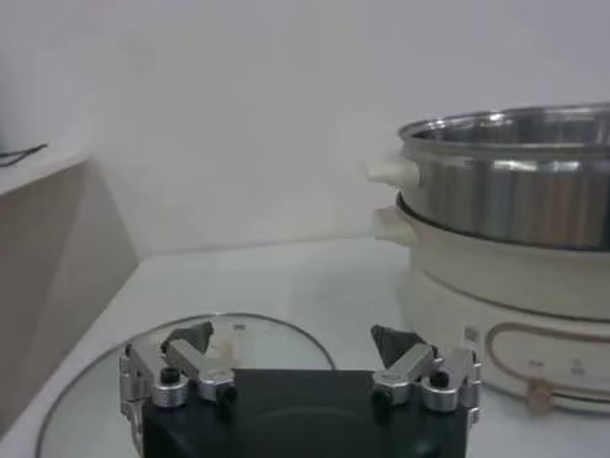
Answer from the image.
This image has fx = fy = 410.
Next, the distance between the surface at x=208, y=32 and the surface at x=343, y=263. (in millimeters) roughly 421 millimeters
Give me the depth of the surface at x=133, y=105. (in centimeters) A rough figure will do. roughly 66 centimeters
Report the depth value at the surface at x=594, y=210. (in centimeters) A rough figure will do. roughly 28 centimeters
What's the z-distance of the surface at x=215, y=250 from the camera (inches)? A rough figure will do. roughly 29 inches
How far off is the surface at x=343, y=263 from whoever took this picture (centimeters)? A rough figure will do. roughly 65 centimeters
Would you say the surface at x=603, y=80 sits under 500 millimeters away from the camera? no
